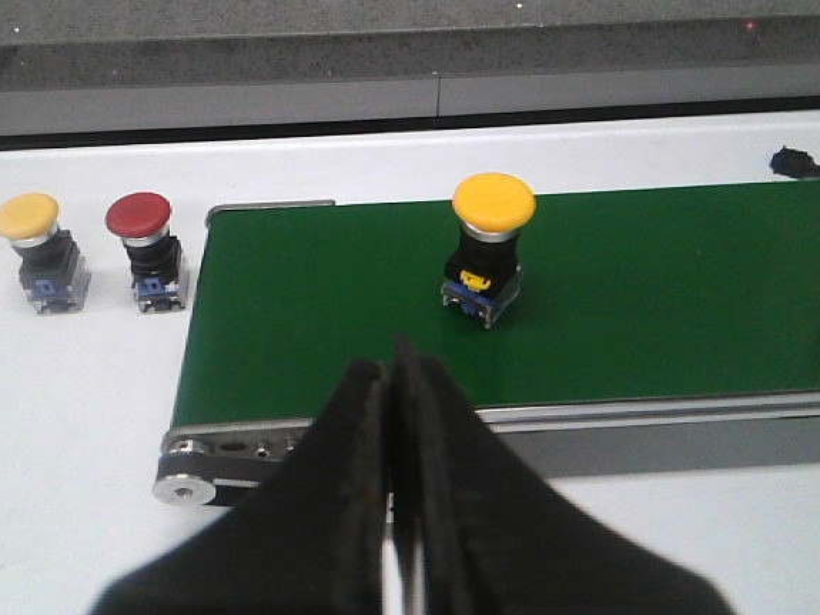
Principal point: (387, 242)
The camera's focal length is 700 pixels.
Question: With axes x right, y down, z forward, give the vector in cm that goes from the camera to the small black connector.
Answer: 31.6, -6.1, 54.9

